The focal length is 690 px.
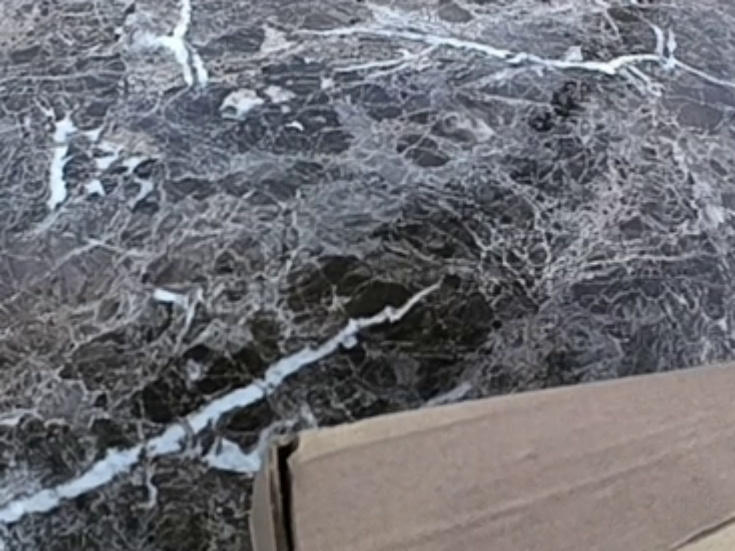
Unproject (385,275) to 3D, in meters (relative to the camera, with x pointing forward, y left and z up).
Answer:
(0.227, -0.006, 0.000)

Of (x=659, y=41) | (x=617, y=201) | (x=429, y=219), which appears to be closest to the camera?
(x=429, y=219)

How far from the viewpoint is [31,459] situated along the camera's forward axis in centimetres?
17.8

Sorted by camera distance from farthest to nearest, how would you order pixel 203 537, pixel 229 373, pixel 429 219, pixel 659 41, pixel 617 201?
pixel 659 41 → pixel 617 201 → pixel 429 219 → pixel 229 373 → pixel 203 537

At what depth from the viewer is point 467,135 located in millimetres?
262

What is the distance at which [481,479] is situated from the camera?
0.104m

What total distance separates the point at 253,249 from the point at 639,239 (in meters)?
0.149

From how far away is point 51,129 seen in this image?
8.95 inches

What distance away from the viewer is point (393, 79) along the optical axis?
0.876ft

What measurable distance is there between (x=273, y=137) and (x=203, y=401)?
0.329ft

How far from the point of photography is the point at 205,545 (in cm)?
17.8

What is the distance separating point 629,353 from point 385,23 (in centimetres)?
16.7

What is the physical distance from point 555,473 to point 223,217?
0.498 ft

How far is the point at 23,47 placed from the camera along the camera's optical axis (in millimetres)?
241

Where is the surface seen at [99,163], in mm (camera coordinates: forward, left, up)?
(225, 93, 39)

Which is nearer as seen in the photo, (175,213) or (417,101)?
(175,213)

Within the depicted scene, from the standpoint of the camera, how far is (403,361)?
8.47 inches

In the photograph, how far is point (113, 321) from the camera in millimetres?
201

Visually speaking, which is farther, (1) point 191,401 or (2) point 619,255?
(2) point 619,255

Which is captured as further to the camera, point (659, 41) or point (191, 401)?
point (659, 41)

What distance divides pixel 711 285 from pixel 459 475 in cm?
19.7

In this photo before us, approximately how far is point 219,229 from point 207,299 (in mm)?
26

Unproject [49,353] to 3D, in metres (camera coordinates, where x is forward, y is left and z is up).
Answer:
(0.192, 0.096, -0.024)
